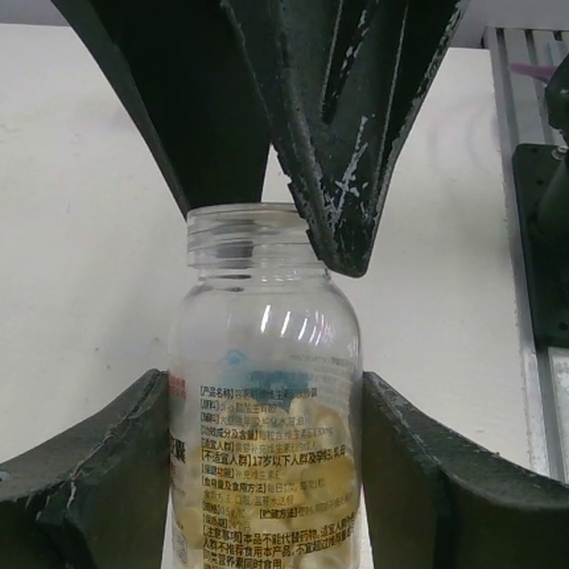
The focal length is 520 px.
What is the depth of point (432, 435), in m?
0.096
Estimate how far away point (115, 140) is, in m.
0.468
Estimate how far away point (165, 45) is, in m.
0.122
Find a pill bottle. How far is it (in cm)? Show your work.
Position in the image: (263, 342)
Endpoints: (170, 409), (359, 409)
Size in pixels = 359 - 170 = 189 px
True size ≈ 4.6 cm
Depth = focal length × true size / size in pixels = 520 × 4.6 / 189 = 12.7 cm
